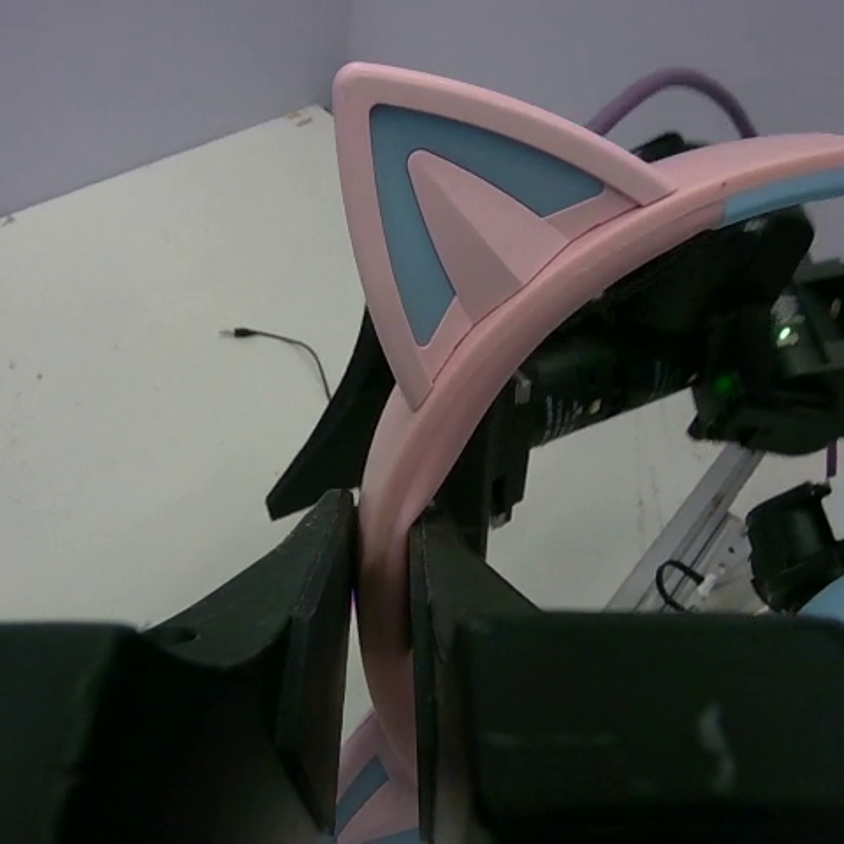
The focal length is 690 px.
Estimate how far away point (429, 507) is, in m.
0.129
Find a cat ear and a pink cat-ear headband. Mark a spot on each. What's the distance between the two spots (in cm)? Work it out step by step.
Cat ear: at (466, 183), depth: about 10.7 cm
Pink cat-ear headband: at (494, 211), depth: about 10.8 cm
Gap across the image: about 0.6 cm
Depth gap = 10.8 - 10.7 = 0.1 cm
Total distance = sqrt(gap across the image^2 + depth gap^2) = sqrt(0.6^2 + 0.1^2) = 0.6 cm
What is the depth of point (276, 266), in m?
0.744
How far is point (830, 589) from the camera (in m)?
0.187
